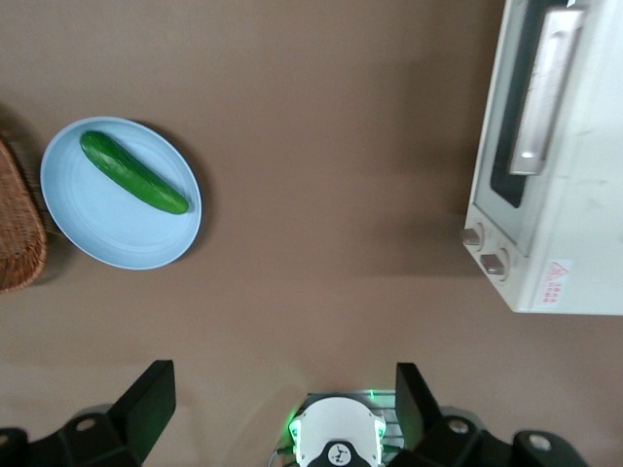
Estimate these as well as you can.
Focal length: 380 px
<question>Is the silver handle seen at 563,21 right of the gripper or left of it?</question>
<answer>Right, no doubt.</answer>
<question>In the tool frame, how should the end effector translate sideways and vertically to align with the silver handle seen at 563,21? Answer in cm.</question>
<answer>Move the gripper 20.2 cm right and 20.0 cm up.</answer>
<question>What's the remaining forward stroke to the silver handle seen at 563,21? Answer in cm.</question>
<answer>Around 16.3 cm forward.</answer>
